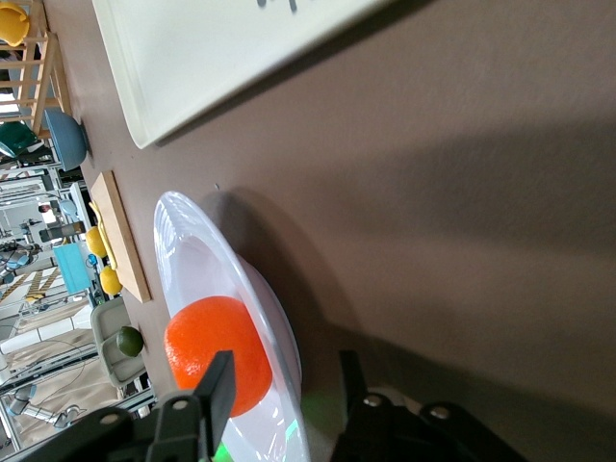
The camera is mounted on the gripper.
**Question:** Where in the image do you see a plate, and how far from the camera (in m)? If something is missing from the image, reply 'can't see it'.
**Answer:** <192, 241>, 0.260 m

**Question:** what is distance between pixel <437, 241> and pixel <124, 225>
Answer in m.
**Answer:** 0.637 m

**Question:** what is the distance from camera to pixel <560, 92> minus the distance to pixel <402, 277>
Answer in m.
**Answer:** -0.057 m

